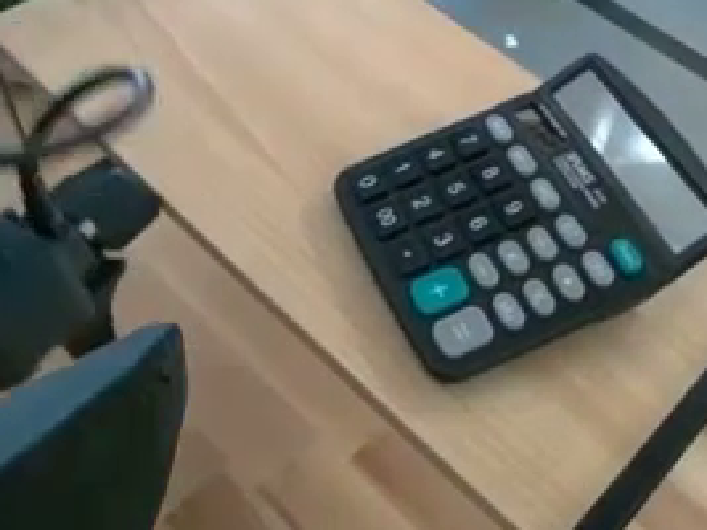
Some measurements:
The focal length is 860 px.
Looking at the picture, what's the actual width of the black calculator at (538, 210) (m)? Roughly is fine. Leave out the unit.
0.16

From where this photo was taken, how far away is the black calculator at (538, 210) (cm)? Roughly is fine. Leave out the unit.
39

